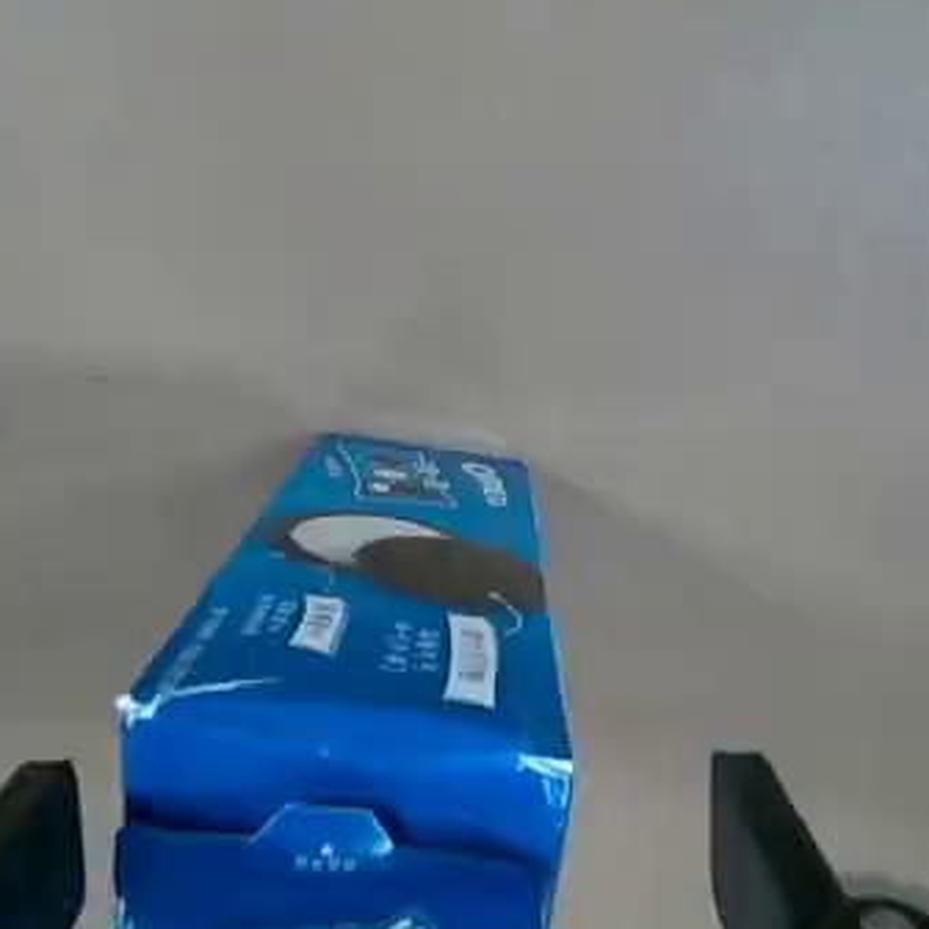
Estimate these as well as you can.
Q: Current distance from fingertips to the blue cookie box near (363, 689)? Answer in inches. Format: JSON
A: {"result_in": 0.6}
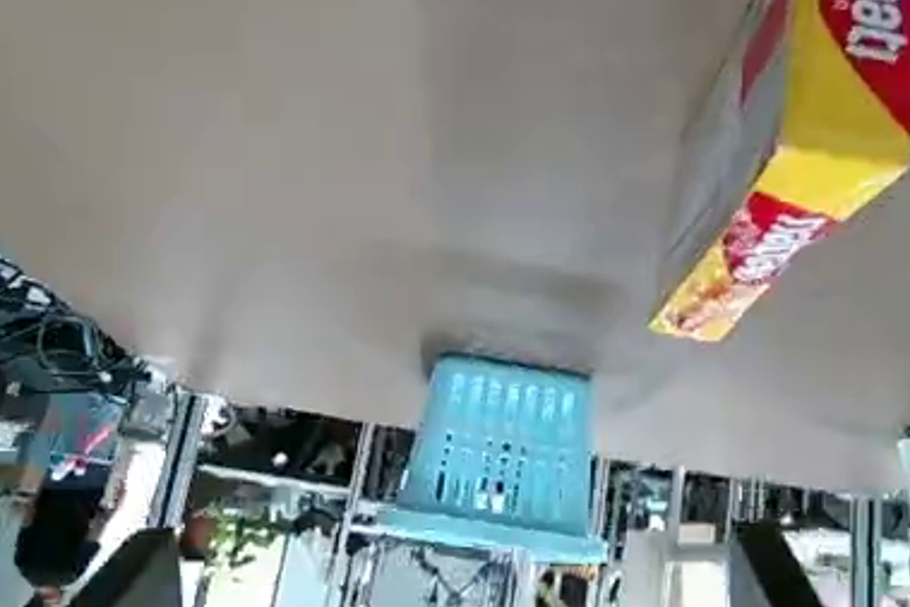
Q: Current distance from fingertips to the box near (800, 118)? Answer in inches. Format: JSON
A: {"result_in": 5.9}
